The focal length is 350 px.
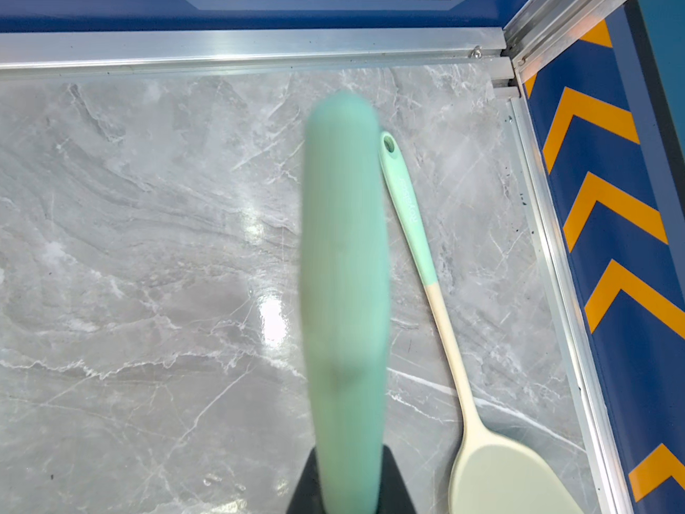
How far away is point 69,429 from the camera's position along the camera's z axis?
20.2cm

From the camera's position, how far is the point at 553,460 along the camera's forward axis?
0.943ft

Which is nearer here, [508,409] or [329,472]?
[329,472]

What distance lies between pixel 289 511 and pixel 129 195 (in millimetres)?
217

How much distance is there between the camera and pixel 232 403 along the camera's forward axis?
0.227 m

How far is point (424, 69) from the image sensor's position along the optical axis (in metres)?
0.304

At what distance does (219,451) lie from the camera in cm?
22.1

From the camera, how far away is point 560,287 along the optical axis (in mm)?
325

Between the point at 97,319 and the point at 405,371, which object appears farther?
the point at 405,371

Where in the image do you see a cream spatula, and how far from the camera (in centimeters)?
(512, 500), 25.1 centimeters

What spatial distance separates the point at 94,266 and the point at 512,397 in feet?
1.030

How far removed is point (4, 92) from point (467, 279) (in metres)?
0.332

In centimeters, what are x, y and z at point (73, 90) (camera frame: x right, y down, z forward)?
(-16.9, -9.7, 22.8)

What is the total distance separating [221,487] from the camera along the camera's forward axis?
21.8 cm

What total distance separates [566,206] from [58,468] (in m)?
0.465

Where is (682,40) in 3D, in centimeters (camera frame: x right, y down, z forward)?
(25.6, -15.2, 26.1)

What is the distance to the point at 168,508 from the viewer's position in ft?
0.687
